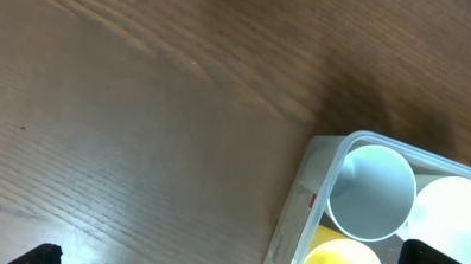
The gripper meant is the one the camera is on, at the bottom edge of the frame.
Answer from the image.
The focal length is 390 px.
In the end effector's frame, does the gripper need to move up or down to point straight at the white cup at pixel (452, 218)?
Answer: down
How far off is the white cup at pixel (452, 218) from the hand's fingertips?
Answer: 305 millimetres
